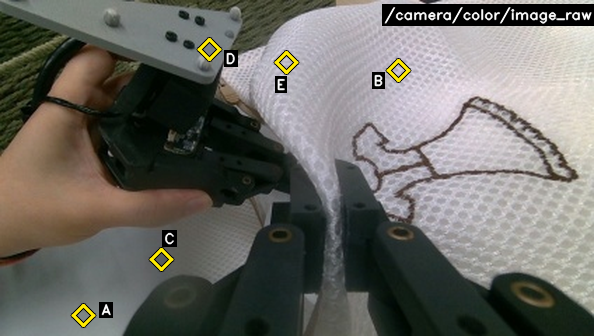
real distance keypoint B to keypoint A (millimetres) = 298
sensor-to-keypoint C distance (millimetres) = 248
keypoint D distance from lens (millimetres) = 126
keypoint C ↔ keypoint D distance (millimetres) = 190
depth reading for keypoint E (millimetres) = 141
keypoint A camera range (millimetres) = 236
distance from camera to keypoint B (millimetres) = 204
